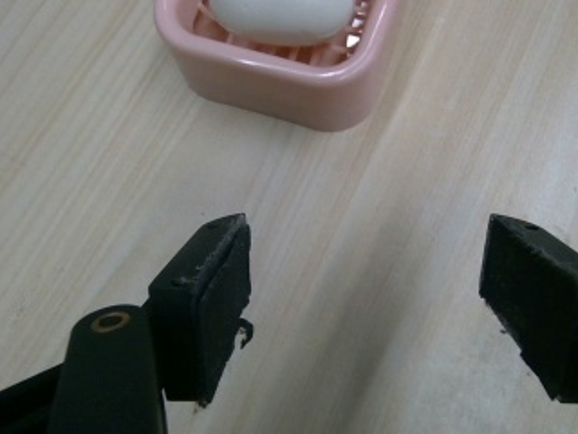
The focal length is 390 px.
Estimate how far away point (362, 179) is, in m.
0.158
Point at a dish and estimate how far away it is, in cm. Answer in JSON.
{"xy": [295, 85], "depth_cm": 13.7}
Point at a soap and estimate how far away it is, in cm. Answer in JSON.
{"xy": [279, 20], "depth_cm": 13.1}
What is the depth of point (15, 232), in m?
0.157
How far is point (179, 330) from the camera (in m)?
0.069
